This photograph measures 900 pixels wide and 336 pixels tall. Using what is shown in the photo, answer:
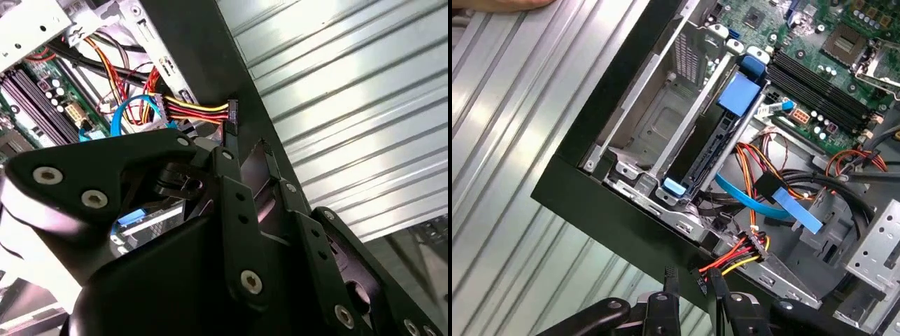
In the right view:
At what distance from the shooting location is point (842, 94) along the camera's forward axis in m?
0.329

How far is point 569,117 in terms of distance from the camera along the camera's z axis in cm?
36.8

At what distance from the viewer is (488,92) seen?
368 mm

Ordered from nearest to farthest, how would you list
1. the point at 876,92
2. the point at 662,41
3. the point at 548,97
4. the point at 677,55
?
the point at 662,41 → the point at 677,55 → the point at 876,92 → the point at 548,97

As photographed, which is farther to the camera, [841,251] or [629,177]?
[841,251]

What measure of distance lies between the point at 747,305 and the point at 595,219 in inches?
4.78

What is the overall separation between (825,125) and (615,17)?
0.984ft

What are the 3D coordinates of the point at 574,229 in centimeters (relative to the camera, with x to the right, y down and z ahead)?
(-13.6, 7.7, 37.1)

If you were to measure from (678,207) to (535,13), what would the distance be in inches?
13.42

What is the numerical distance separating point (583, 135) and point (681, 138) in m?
0.070

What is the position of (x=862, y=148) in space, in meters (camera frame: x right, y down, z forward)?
(0.226, -0.028, 0.332)

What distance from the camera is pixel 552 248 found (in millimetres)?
373

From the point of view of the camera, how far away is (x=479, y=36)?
367mm

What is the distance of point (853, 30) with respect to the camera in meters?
0.331

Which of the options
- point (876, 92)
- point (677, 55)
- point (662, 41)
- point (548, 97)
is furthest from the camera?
point (548, 97)

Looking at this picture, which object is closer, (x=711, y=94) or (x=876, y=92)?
(x=711, y=94)

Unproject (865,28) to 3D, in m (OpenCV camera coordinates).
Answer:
(0.229, -0.174, 0.332)

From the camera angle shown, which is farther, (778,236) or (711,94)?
(778,236)

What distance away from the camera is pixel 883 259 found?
19.5 cm

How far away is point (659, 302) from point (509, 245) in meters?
0.355

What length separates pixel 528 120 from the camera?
369 millimetres

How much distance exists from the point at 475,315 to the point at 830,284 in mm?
446

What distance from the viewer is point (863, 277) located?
0.643 ft
